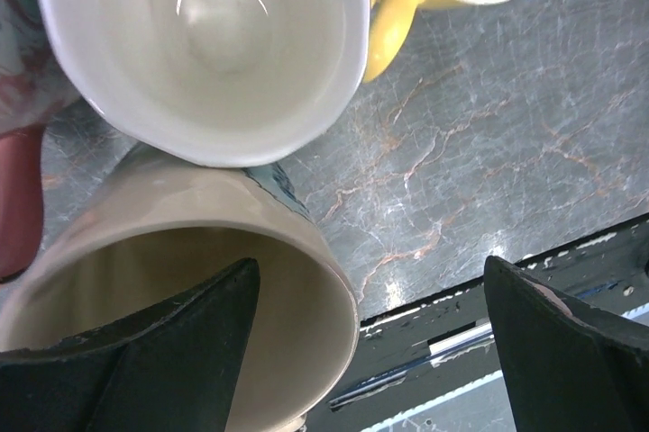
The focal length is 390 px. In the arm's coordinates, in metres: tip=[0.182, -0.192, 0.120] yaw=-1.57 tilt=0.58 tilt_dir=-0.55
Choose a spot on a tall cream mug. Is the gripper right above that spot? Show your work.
Tall cream mug: pixel (221, 78)
Going straight down, the gripper lands at: (312, 181)
Gap right in the image ≈ -0.046 m
Gap up in the image ≈ 0.064 m
Image right, in the arm's axes = (cos(yaw), sin(yaw)) = (cos(-1.57), sin(-1.57)) = (0.001, -1.000)
Image up, in the arm's axes = (-sin(yaw), cos(yaw)) = (1.000, 0.001)
Move = gap right × image right + gap up × image up = -0.046 × (0.001, -1.000) + 0.064 × (1.000, 0.001) = (0.064, 0.046) m
New position = tip + move = (0.182, -0.192) + (0.064, 0.046) = (0.246, -0.146) m
Length of the move = √(0.064² + 0.046²) = 0.079 m
Lined up (within 0.02 m)? 0.079 ≥ 0.02, so no
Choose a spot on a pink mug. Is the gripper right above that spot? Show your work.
Pink mug: pixel (30, 89)
Going straight down, the gripper lands at: (312, 181)
Gap right in the image ≈ -0.099 m
Gap up in the image ≈ 0.066 m
Image right, in the arm's axes = (cos(yaw), sin(yaw)) = (cos(-1.57), sin(-1.57)) = (0.001, -1.000)
Image up, in the arm's axes = (-sin(yaw), cos(yaw)) = (1.000, 0.001)
Move = gap right × image right + gap up × image up = -0.099 × (0.001, -1.000) + 0.066 × (1.000, 0.001) = (0.066, 0.099) m
New position = tip + move = (0.182, -0.192) + (0.066, 0.099) = (0.248, -0.093) m
Length of the move = √(0.066² + 0.099²) = 0.119 m
Lined up (within 0.02 m)? 0.119 ≥ 0.02, so no
